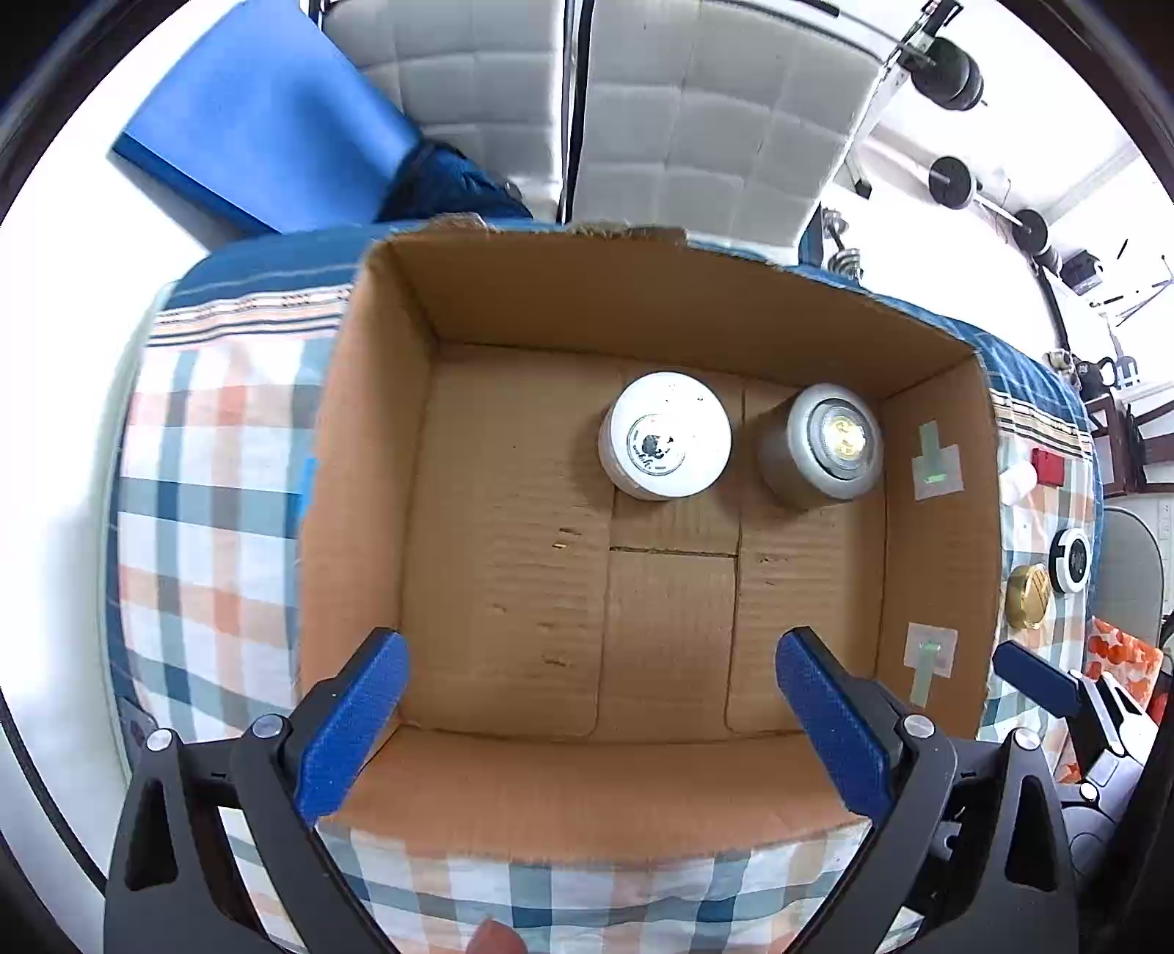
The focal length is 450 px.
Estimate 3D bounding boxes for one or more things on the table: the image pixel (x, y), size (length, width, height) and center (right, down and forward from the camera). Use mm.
- white and black round object: [822, 445], [66, 64, 54], [133, -16, 243] mm

